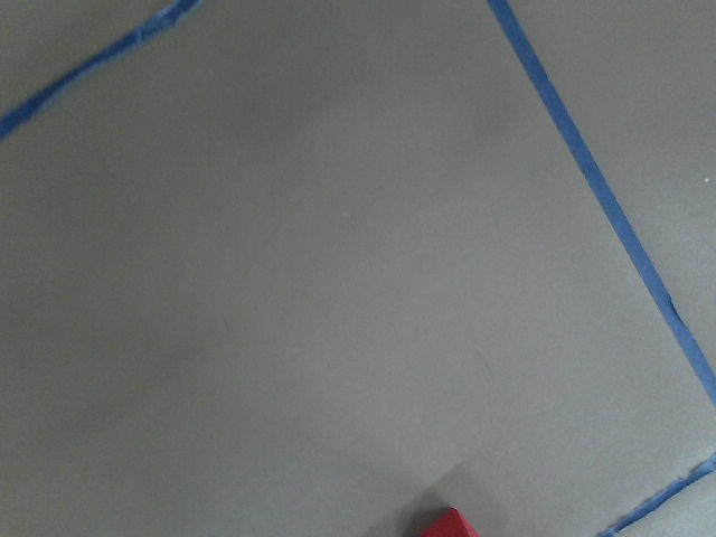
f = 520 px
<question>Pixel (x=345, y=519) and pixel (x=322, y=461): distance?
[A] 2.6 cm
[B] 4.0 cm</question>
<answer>B</answer>
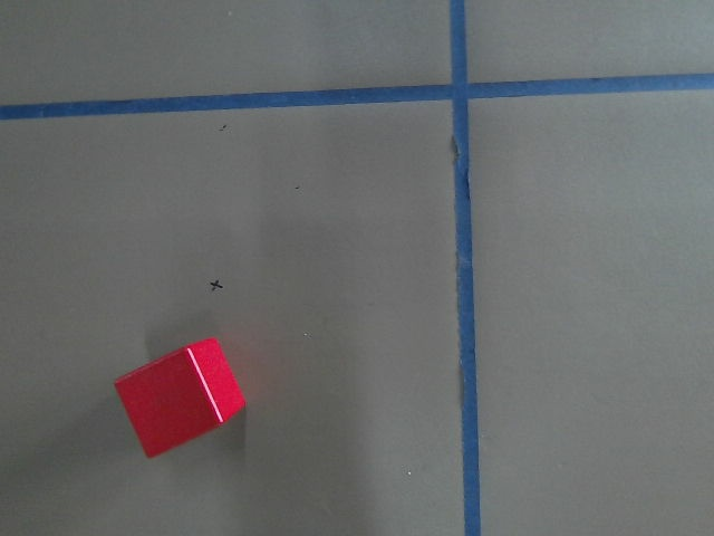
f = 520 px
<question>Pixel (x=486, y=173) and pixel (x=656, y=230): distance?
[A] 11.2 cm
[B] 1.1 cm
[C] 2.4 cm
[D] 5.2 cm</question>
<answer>A</answer>
